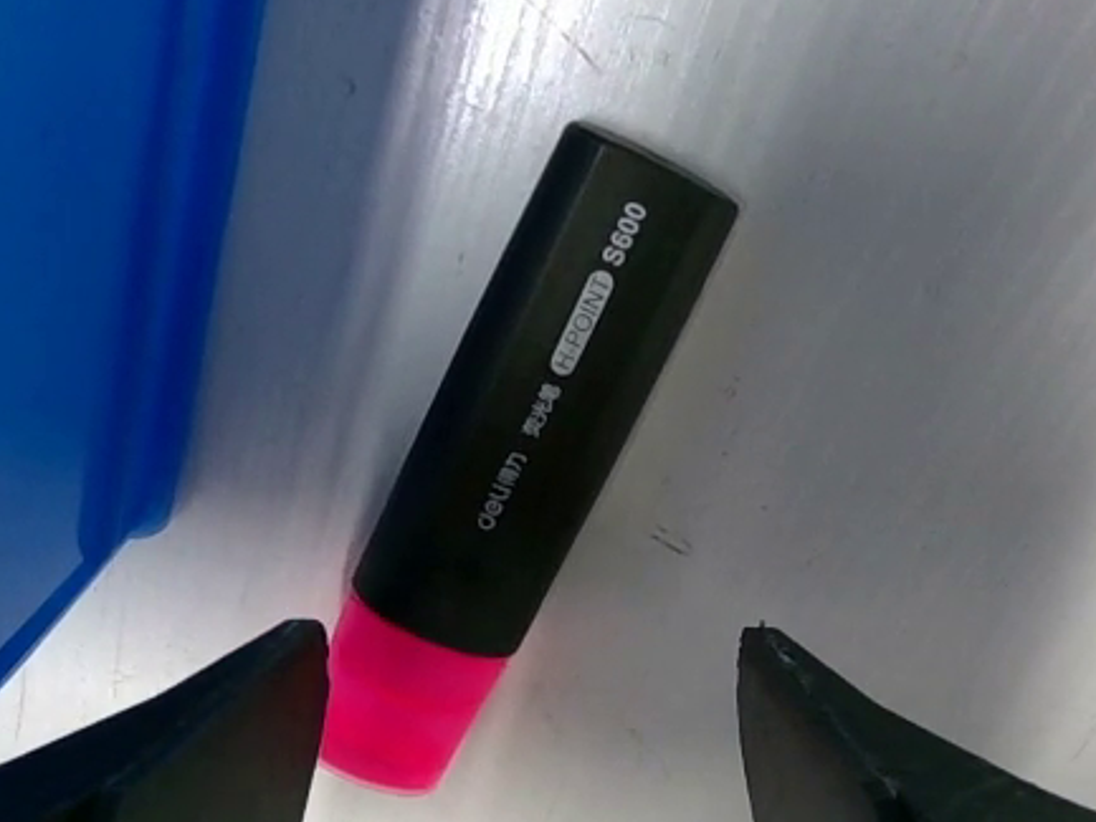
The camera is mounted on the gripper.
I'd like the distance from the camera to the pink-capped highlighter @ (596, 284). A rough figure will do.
Approximately 5 inches
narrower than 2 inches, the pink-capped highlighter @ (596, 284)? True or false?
True
